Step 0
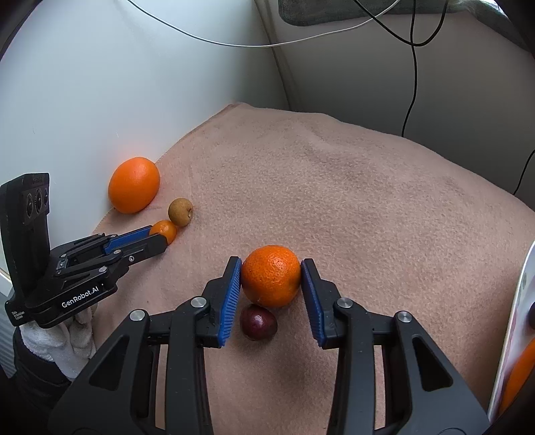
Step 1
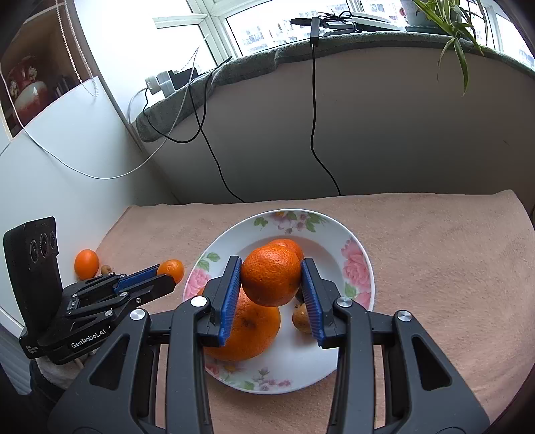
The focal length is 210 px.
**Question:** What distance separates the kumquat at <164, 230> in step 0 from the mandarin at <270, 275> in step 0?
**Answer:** ~0.120 metres

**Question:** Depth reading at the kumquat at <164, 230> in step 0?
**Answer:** ~0.171 metres

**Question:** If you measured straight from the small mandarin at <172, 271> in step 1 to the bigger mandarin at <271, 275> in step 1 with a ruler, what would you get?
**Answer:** ~0.111 metres

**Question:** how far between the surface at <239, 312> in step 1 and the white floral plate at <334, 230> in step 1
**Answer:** ~0.111 metres

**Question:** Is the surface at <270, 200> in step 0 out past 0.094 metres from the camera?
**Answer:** yes

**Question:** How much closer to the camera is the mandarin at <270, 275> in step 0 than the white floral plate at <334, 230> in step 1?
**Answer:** 0.080 metres

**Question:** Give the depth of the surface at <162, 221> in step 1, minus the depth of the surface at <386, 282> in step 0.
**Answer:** 0.251 metres

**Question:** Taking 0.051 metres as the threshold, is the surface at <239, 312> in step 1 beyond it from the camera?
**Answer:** yes

